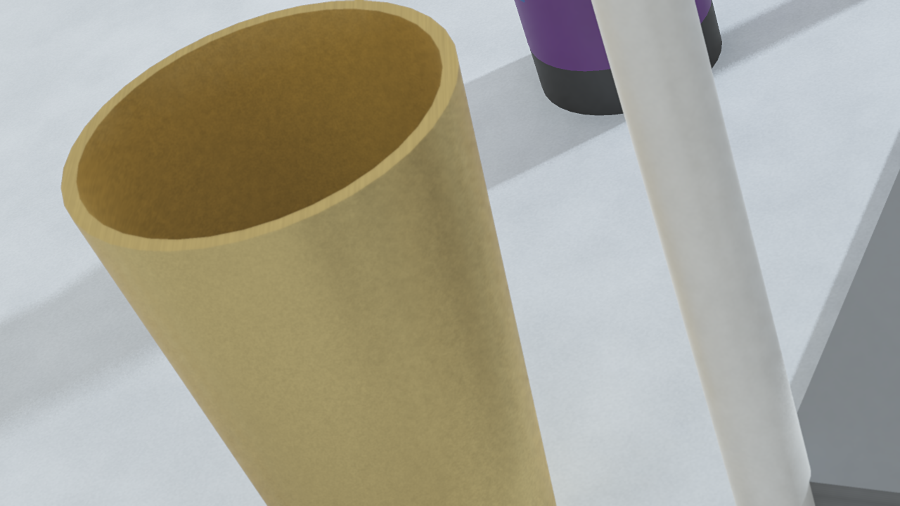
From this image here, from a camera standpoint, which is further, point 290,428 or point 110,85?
point 110,85

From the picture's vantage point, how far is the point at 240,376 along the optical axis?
323 mm

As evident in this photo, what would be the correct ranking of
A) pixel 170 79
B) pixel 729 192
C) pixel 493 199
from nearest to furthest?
1. pixel 729 192
2. pixel 170 79
3. pixel 493 199

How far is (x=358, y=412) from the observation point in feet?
1.08

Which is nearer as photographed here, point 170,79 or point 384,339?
point 384,339

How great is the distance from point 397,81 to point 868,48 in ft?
0.61

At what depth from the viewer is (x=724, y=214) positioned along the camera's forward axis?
0.31 meters

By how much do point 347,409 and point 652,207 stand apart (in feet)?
0.21

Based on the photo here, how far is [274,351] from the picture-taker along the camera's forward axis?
0.32 metres

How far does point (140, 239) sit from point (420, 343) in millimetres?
53

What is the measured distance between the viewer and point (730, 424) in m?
0.34

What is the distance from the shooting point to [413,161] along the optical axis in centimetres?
30.6

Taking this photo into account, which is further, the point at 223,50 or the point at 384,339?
the point at 223,50

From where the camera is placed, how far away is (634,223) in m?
0.46

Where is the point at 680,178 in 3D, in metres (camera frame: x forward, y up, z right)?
(0.308, 0.013, 0.039)

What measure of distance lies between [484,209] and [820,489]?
88 mm

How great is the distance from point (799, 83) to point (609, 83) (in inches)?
1.99

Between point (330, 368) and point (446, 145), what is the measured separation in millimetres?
44

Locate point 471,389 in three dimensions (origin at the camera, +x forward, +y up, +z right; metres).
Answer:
(0.340, -0.025, 0.004)

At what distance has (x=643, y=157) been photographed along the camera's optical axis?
0.31 metres

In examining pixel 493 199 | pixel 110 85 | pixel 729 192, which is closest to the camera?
pixel 729 192

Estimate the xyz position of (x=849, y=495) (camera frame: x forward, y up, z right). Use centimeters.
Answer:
(35.4, -4.7, 7.7)

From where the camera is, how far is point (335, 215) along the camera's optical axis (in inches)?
11.82
